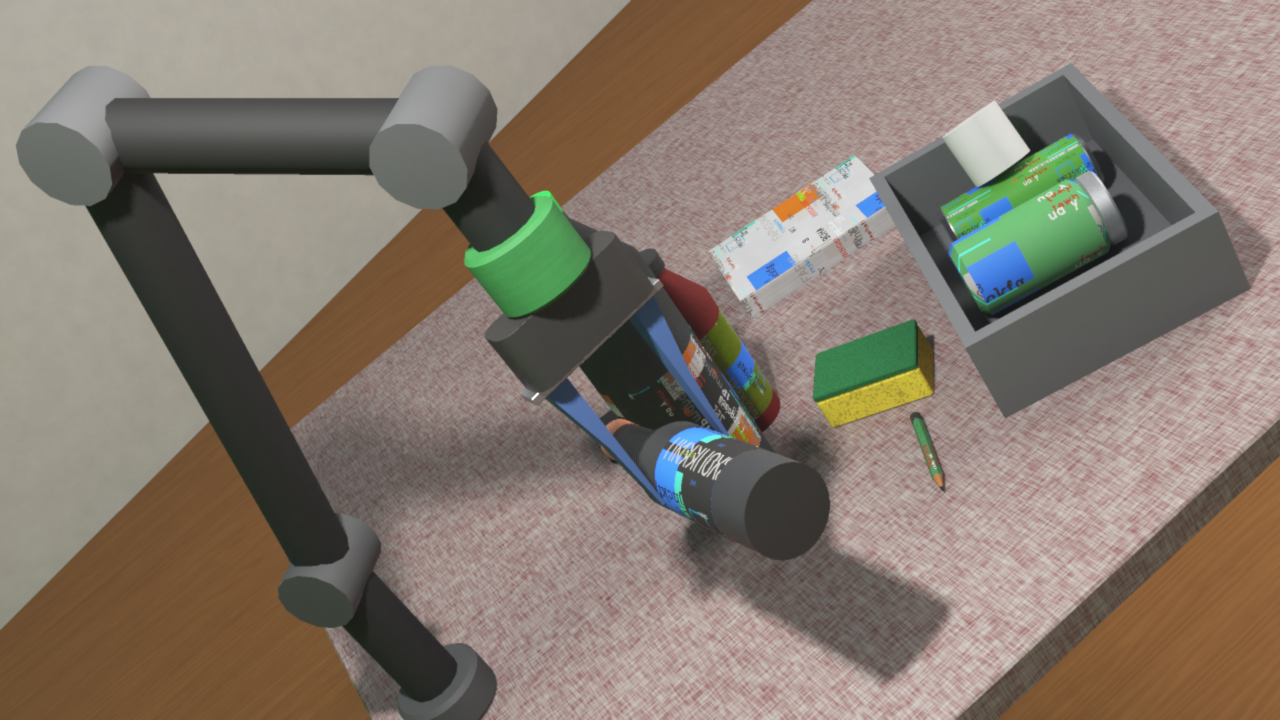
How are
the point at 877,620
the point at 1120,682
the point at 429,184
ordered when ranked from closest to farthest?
the point at 429,184
the point at 877,620
the point at 1120,682

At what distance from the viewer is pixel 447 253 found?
3.920 meters

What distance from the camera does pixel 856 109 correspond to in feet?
5.381

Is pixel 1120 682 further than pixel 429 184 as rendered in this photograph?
Yes

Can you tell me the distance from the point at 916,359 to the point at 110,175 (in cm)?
62.2

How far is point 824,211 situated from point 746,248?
86mm

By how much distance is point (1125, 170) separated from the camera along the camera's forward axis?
4.185ft

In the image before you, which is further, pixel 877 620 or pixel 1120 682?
pixel 1120 682

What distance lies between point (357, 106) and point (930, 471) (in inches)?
20.25

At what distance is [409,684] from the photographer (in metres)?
1.195

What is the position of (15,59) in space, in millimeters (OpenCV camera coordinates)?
(-1462, -703, 3546)

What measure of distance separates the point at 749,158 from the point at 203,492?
7.654 ft

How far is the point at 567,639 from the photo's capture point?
1.228m

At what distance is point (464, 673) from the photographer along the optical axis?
3.960 ft

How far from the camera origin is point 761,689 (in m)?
1.071

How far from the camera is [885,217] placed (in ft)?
4.662

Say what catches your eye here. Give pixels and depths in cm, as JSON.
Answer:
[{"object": "book", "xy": [802, 236], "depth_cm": 145.5}, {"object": "jar", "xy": [1038, 242], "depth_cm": 119.1}]

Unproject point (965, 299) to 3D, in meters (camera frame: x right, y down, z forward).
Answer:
(0.275, -0.051, 1.278)
